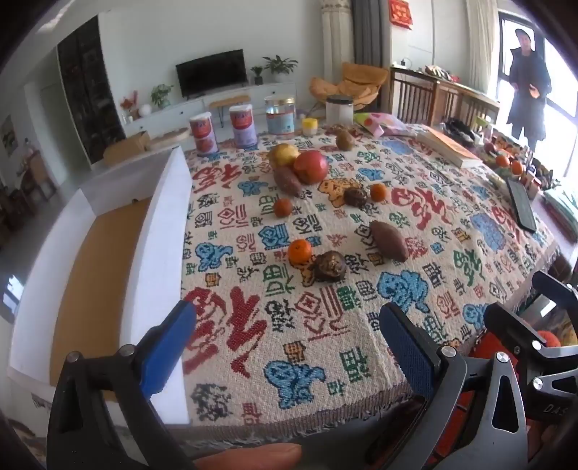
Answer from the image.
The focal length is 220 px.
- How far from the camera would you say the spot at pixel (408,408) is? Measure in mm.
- roughly 177 millimetres
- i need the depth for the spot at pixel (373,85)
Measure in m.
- roughly 1.799 metres
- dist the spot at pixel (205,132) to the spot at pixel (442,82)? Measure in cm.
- roughly 208.9 centimetres
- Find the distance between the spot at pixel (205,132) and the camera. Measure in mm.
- roughly 529 millimetres
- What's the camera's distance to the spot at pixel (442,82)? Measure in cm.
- roughly 124.3 centimetres
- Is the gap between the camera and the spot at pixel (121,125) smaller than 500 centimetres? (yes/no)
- yes
